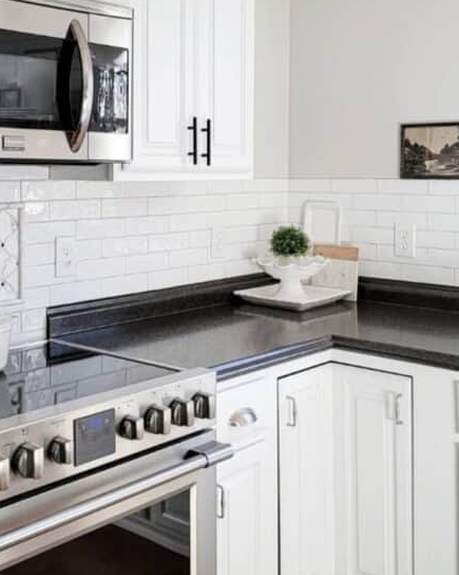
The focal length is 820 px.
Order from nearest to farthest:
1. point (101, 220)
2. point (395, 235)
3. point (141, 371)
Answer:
1. point (141, 371)
2. point (101, 220)
3. point (395, 235)

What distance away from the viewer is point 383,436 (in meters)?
2.63

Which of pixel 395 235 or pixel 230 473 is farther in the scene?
pixel 395 235

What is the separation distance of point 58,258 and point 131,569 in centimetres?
103

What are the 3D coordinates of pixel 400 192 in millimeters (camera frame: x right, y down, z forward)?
(675, -377, 3276)

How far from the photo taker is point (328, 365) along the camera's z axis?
271 cm

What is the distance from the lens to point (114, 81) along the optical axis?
2204mm

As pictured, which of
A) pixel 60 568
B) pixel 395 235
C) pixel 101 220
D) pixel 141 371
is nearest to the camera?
pixel 60 568

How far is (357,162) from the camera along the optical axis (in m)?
3.39

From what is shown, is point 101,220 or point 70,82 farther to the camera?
point 101,220

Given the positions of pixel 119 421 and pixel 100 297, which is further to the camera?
pixel 100 297

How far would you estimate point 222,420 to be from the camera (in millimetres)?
2329

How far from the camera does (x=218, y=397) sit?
2.31 meters

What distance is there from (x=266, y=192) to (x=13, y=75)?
5.66 feet

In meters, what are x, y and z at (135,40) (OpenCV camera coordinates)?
(-0.28, -0.74, 2.39)

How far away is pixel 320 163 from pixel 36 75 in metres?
1.76

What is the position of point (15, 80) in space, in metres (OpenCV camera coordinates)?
(-0.52, -0.50, 1.93)

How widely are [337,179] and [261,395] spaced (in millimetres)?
1313

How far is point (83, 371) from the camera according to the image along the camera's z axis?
2221 millimetres

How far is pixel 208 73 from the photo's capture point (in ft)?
8.77

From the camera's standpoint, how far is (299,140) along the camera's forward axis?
11.7 feet

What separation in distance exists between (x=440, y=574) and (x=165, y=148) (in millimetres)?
1514

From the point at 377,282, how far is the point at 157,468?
161 cm
